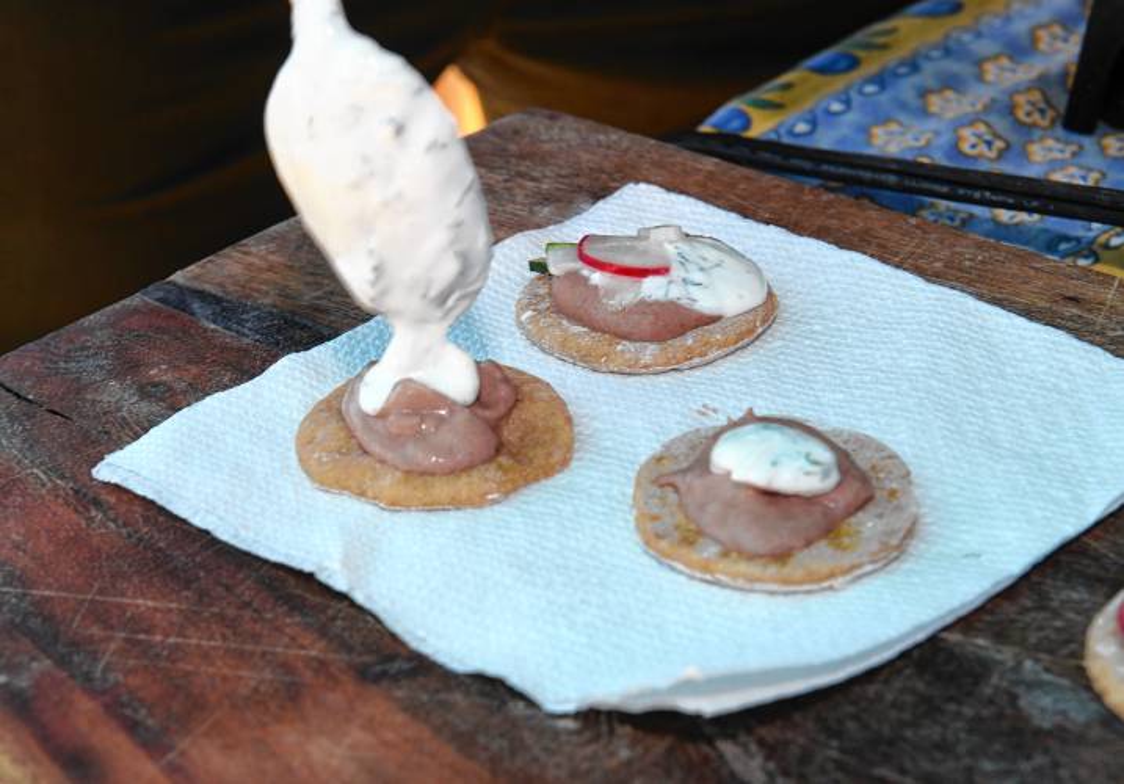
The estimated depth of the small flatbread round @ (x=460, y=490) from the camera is 48.2 cm.
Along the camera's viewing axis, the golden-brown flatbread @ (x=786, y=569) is 45.2 cm out.
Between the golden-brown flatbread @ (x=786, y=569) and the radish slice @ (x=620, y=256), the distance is 12.2 cm.
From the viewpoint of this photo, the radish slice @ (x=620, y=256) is 54.4 cm away.
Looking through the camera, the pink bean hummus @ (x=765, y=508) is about 45.9 cm away.
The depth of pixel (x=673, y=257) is 54.3 cm.
